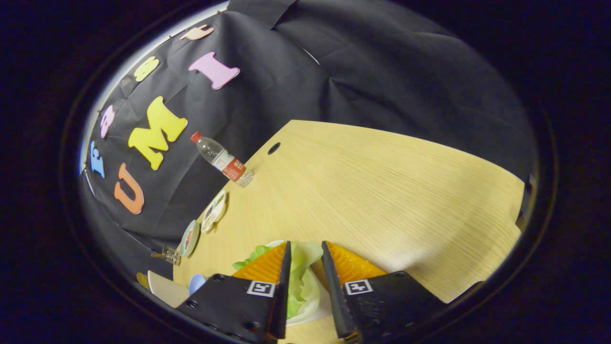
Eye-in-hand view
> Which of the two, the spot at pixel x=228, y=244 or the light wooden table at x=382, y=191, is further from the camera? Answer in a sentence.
Of the spot at pixel x=228, y=244 and the light wooden table at x=382, y=191, the camera is farther from the spot at pixel x=228, y=244.
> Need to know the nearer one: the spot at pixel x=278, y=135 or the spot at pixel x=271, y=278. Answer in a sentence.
In the comparison between the spot at pixel x=278, y=135 and the spot at pixel x=271, y=278, the closer to the camera is the spot at pixel x=271, y=278.
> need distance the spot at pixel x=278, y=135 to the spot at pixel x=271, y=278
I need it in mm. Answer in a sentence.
The Euclidean distance from the spot at pixel x=278, y=135 to the spot at pixel x=271, y=278 measures 540 mm.
